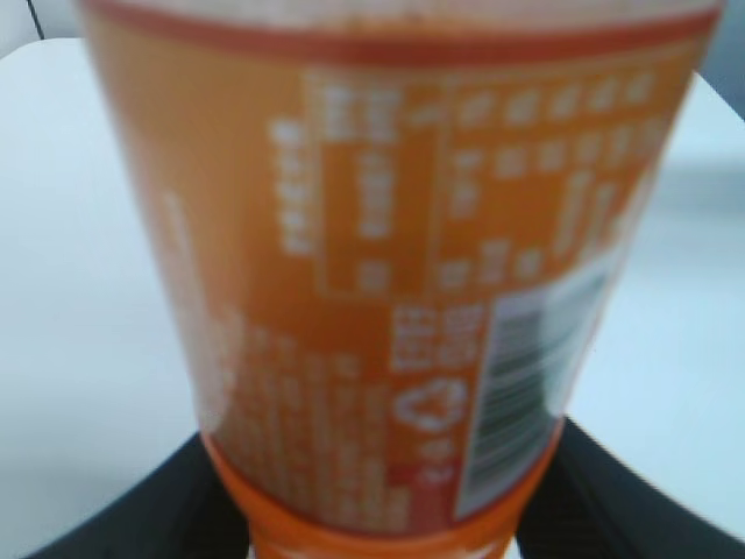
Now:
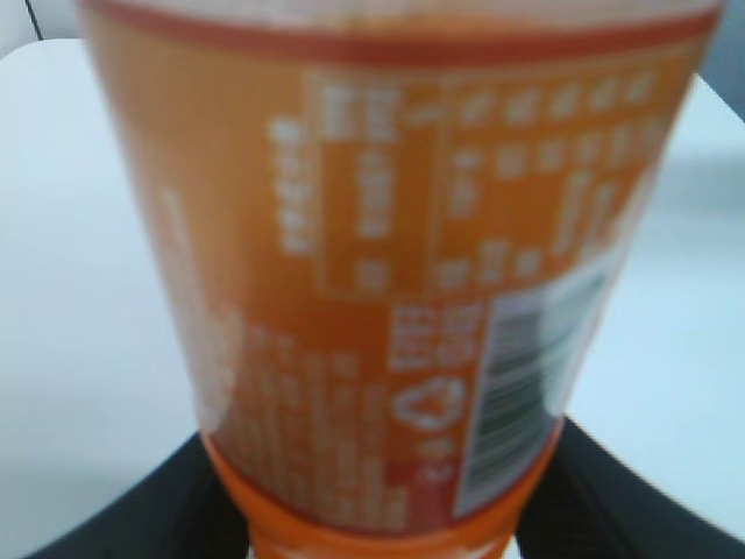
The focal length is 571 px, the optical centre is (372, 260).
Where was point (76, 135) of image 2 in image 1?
[77, 135]
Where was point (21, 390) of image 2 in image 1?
[20, 393]
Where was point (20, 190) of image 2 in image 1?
[20, 190]
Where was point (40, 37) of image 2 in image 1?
[41, 36]
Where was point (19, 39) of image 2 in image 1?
[20, 37]
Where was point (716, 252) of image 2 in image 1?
[717, 259]
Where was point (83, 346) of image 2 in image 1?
[83, 349]
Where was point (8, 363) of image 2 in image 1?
[8, 366]
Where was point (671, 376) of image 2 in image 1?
[672, 384]
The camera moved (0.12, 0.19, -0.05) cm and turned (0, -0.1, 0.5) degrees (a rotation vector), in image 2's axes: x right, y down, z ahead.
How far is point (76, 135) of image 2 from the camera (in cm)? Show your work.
Match in image 1: (77, 135)
Lens distortion: small
Without the rotation = (77, 135) rotated by (0, 0.1, -0.5) degrees = (77, 138)
Disparity in y = 138 - 135 = 3 px, too small to triangulate
Depth by eye ~ 36.3 cm
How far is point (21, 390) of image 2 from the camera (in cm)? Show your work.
Match in image 1: (20, 393)
Lens distortion: small
Without the rotation = (20, 393) rotated by (0, 0.1, -0.5) degrees = (23, 396)
Disparity in y = 396 - 390 = 6 px, too small to triangulate
Depth by eye ~ 21.4 cm
